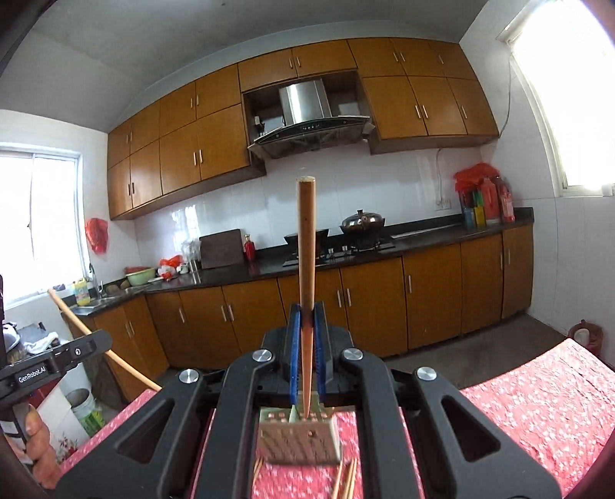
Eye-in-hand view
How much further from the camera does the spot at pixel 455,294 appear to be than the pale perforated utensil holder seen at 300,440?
104 cm.
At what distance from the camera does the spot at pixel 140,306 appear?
149 cm.
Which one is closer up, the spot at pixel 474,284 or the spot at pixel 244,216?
The spot at pixel 474,284.
